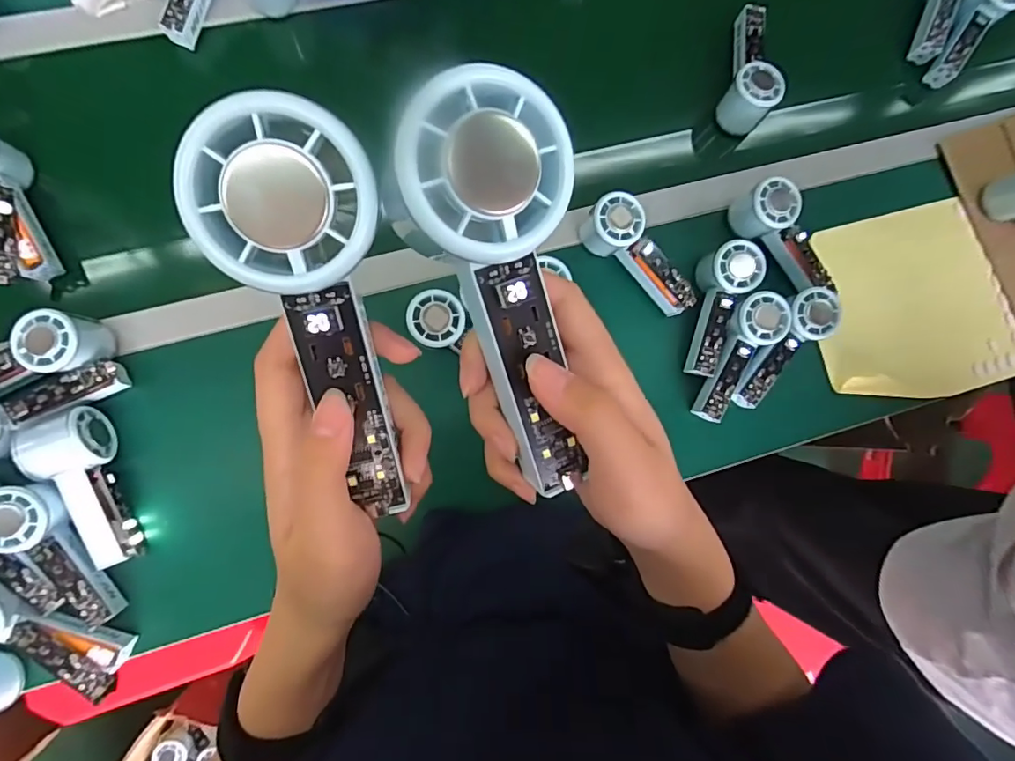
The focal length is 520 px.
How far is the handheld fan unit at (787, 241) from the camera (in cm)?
60.1
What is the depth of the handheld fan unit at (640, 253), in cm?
58.2
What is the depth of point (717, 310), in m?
0.568
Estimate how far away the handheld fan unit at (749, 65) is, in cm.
62.8
